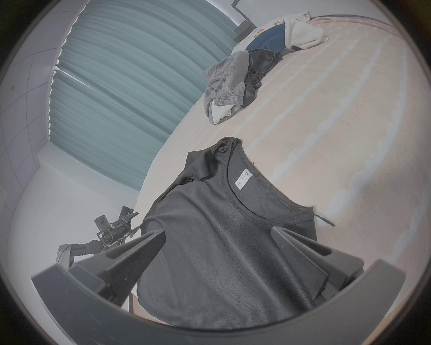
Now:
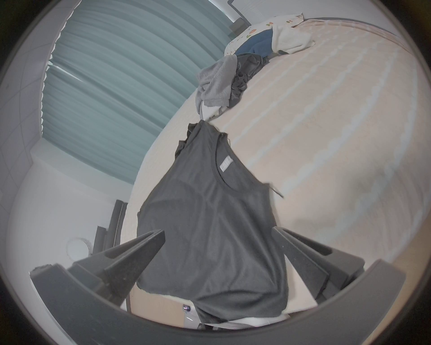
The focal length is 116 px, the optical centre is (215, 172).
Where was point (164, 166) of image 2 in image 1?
[170, 174]
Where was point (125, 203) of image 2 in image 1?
[131, 210]
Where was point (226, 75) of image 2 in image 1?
[239, 70]
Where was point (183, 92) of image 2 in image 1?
[189, 98]
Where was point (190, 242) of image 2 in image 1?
[200, 271]
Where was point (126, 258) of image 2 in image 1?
on the gripper
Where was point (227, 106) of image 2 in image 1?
[241, 105]
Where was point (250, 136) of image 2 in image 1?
[276, 137]
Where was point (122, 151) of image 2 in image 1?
[129, 158]
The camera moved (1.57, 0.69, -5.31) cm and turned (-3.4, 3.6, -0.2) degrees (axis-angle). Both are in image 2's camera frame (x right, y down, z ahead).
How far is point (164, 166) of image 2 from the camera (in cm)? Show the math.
In image 1: (170, 174)
Lens distortion: small
With the camera's turn undone = (170, 174) rotated by (3.4, -3.6, 0.2) degrees = (161, 167)
Parallax in x = 161 - 164 = -3 px, too small to triangulate
Depth ≈ 53.8 cm
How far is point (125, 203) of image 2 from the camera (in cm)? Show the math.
In image 1: (131, 210)
Lens distortion: too large to triangulate
Depth ≈ 203.1 cm
